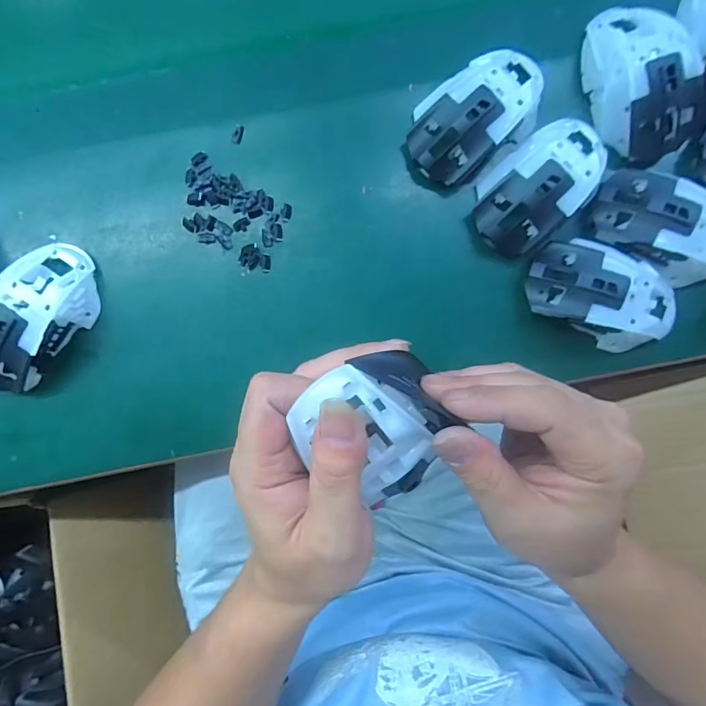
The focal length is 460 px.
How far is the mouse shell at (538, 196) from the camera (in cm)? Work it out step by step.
Edge pixels: (480, 238), (597, 133)
Real size ~ 11.7 cm
Size in pixels = sqrt((597 - 480)**2 + (238 - 133)**2) = 157 px
Depth = focal length * real size / size in pixels = 460 * 11.7 / 157 = 34.3 cm
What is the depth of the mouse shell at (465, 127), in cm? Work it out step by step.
Edge pixels: (410, 167), (540, 68)
Real size ~ 12.2 cm
Size in pixels = sqrt((540 - 410)**2 + (167 - 68)**2) = 163 px
Depth = focal length * real size / size in pixels = 460 * 12.2 / 163 = 34.4 cm
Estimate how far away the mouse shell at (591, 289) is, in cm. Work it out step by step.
Edge pixels: (535, 256), (671, 331)
Real size ~ 11.6 cm
Size in pixels = sqrt((671 - 535)**2 + (331 - 256)**2) = 155 px
Depth = focal length * real size / size in pixels = 460 * 11.6 / 155 = 34.4 cm
